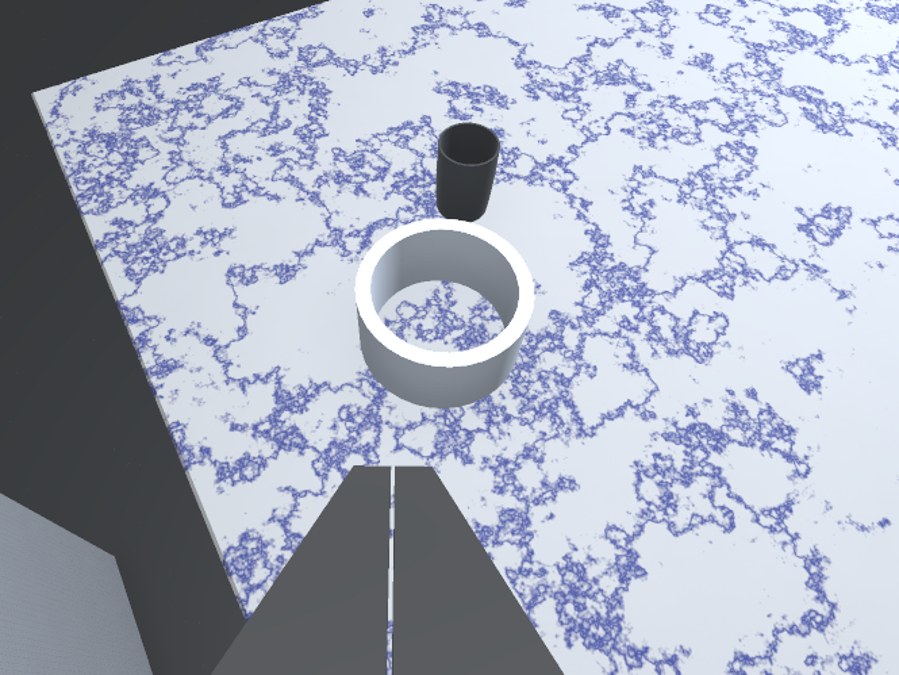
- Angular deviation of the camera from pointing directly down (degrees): 30 deg
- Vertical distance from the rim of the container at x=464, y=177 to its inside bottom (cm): 4.4cm
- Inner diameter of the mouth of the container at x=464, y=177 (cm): 3.4cm
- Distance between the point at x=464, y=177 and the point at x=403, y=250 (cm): 6.2cm
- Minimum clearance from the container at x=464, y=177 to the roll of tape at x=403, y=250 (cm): 3.7cm
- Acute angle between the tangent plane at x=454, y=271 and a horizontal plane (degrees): 90 deg
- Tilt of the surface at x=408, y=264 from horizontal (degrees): 90 deg
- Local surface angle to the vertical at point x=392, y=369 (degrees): 0 deg
